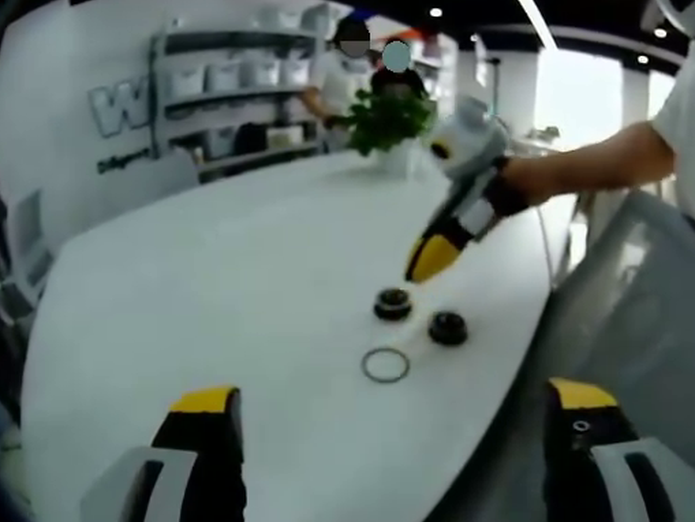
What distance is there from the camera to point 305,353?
11.18 inches

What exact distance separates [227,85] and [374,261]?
82.83 inches

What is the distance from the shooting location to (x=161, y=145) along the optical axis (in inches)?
71.03

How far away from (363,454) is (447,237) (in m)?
0.196

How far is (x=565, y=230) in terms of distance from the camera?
0.505 m

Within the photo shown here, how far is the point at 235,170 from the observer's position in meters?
2.521

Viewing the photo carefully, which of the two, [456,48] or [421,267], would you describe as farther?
[456,48]

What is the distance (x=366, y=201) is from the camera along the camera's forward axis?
27.79 inches

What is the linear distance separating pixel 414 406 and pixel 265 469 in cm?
13.3

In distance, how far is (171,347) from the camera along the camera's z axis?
0.290 meters

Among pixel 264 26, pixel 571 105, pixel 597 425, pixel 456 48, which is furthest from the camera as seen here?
pixel 456 48

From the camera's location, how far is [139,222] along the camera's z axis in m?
0.730

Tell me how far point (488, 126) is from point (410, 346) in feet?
0.767

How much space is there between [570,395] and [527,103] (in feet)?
17.764

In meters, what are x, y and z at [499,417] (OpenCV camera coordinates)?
(0.129, 0.142, 0.205)

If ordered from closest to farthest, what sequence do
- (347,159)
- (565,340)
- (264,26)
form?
(565,340) → (347,159) → (264,26)

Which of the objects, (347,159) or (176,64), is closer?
(347,159)

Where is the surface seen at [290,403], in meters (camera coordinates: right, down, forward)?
(-0.053, 0.124, 0.230)

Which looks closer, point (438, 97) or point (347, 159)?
point (347, 159)

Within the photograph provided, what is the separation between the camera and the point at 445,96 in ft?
13.123

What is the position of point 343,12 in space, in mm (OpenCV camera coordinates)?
(-149, -2511, 2171)

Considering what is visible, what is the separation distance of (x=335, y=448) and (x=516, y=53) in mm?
5758

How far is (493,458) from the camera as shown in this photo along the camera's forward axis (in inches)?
6.68
